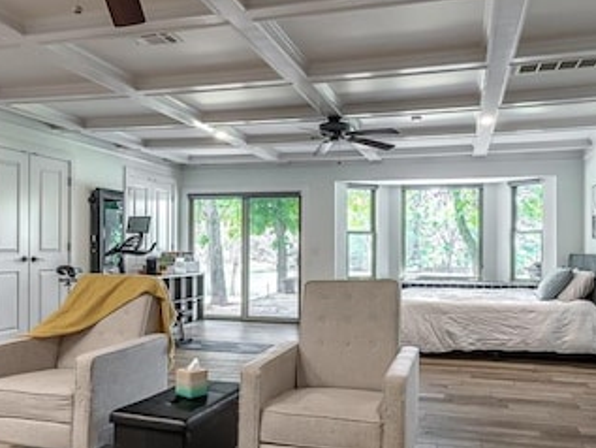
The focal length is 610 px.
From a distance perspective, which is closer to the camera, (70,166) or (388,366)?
(388,366)

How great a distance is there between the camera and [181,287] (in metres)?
8.27

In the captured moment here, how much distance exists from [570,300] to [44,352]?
5366 mm

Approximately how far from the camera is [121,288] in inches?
149

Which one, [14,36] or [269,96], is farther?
[269,96]

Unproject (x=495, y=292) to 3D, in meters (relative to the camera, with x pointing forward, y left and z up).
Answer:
(7.83, -2.52, -0.89)

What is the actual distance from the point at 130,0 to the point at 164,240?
6968 millimetres

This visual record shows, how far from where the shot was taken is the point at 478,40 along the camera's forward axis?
4.05 metres

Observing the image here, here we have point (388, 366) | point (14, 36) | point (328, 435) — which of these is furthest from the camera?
point (14, 36)

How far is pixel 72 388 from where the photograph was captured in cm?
302

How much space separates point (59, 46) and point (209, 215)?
5.77m

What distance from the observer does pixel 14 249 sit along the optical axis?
6075 millimetres

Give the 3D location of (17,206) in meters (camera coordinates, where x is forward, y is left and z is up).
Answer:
(6.11, 2.87, 0.18)

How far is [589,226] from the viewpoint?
25.4 ft

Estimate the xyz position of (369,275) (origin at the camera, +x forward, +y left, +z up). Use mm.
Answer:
(9496, -1105, -823)

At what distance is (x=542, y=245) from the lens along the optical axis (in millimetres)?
8904

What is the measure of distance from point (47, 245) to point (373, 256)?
16.3 ft

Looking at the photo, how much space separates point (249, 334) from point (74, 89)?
13.6 feet

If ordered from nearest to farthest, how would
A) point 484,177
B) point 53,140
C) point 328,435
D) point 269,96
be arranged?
point 328,435
point 269,96
point 53,140
point 484,177

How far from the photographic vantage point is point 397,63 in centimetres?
435

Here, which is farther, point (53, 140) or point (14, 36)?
point (53, 140)

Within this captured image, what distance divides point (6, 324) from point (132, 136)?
2.80 m

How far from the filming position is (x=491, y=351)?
6451 mm
